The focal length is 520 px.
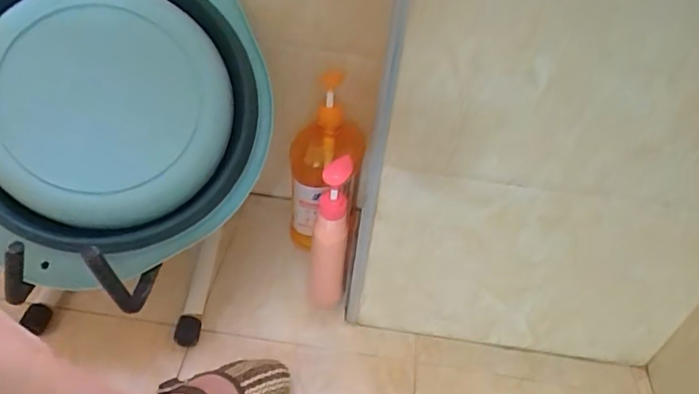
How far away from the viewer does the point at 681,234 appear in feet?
1.882

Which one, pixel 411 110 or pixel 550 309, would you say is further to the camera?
pixel 550 309

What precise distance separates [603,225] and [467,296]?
0.188 m

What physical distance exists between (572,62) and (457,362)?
425 millimetres

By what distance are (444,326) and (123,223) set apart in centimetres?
43.8

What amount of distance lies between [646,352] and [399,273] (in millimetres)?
354

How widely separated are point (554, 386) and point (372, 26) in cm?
53.3

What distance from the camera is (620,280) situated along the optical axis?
2.054ft

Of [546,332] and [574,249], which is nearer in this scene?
[574,249]

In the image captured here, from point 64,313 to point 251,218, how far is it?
0.290 meters

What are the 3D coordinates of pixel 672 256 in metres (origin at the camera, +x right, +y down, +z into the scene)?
(0.368, 0.068, 0.594)

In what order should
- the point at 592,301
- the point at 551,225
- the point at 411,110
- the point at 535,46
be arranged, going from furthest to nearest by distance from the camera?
the point at 592,301 > the point at 551,225 > the point at 411,110 > the point at 535,46

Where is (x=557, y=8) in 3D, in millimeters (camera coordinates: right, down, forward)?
(170, -155, 428)

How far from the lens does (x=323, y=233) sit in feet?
2.216

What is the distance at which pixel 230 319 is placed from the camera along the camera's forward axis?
717mm

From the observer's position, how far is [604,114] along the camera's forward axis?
0.481m

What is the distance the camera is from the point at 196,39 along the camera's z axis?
61.9 cm

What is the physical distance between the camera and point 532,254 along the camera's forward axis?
61.3cm

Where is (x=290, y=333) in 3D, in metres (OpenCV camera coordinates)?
(-0.081, 0.185, 0.710)

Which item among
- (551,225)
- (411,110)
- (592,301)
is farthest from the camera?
(592,301)

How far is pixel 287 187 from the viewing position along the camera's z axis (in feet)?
2.927

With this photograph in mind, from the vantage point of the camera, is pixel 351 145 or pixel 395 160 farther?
pixel 351 145

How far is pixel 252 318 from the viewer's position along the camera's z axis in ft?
2.361
